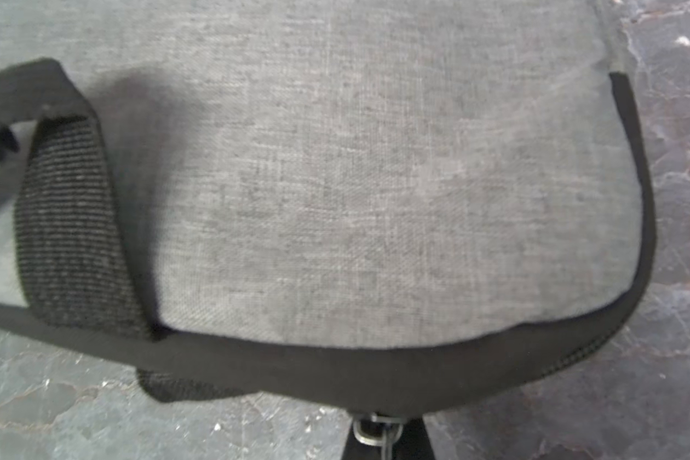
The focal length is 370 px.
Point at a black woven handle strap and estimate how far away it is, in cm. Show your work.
Location: (77, 283)
Edge pixels: (14, 225), (112, 191)
Span in pixels = sqrt((112 - 14)**2 + (225 - 191)**2) = 104 px
Real span ~ 2.4 cm
Depth = focal length * real span / span in pixels = 370 * 2.4 / 104 = 8.5 cm
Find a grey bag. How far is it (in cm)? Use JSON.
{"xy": [321, 192], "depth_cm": 8.5}
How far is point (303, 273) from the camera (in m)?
0.077
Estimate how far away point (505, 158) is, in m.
0.088
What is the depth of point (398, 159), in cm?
8.9
